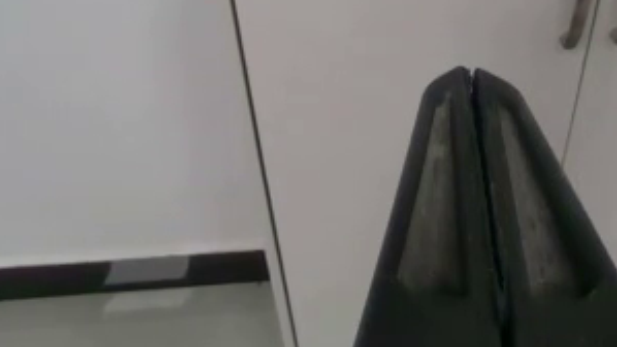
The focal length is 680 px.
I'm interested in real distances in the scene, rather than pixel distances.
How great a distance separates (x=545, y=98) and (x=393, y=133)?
0.121 metres

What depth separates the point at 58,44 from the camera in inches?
30.15

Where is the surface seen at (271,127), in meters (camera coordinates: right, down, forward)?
(-0.026, -0.035, 0.512)

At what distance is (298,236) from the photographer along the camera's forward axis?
1.984ft

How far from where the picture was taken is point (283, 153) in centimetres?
53.4

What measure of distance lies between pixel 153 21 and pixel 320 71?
33.2 cm

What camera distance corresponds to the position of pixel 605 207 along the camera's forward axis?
1.955 ft

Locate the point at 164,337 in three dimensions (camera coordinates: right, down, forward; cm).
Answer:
(-19.3, 22.4, 99.2)

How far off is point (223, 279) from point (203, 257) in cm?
5.3

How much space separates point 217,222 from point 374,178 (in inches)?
17.88

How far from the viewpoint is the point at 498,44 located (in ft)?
1.522

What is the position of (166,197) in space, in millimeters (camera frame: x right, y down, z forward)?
(-183, 29, 935)

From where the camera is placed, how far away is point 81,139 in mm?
861

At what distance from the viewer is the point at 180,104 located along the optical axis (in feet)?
2.710

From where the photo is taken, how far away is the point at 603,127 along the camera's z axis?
1.726ft

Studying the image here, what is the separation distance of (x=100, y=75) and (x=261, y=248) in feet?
1.112

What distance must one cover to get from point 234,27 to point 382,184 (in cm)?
18.6

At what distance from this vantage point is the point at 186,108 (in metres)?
0.831
